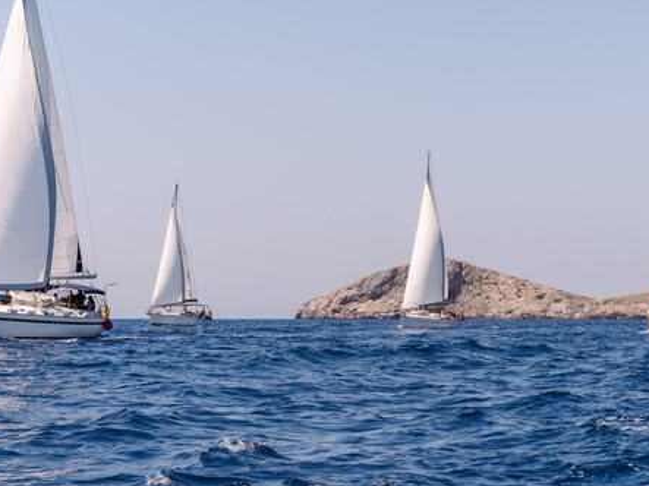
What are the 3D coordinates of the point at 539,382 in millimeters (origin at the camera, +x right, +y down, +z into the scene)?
(7902, 5141, 28560)

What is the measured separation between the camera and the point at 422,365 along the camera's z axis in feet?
125

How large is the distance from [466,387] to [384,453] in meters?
12.4

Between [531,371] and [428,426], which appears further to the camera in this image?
[531,371]

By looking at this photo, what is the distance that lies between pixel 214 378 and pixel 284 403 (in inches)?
312

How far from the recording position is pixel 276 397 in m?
24.6

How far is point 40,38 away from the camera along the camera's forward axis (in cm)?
4960

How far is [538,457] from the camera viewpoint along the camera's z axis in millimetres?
14722

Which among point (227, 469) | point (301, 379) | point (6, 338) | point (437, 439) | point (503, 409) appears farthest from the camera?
point (6, 338)

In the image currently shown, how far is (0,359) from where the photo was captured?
3568cm

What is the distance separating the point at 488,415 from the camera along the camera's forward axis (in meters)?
20.1

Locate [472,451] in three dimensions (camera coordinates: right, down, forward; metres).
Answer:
(2.90, 4.07, 15.38)

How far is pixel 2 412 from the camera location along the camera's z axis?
2073 cm

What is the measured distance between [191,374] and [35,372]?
18.5 ft

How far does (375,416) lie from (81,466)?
26.9 feet

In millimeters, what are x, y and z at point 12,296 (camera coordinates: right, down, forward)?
(-18027, 3070, 48372)

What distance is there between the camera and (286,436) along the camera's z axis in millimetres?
17328

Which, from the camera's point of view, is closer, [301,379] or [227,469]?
[227,469]

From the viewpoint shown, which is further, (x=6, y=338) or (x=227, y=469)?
(x=6, y=338)

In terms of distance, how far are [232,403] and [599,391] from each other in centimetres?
1170

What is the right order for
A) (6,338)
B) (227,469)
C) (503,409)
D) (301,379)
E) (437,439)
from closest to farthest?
(227,469), (437,439), (503,409), (301,379), (6,338)

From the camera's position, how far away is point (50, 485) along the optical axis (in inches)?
509

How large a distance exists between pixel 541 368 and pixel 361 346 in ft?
77.1
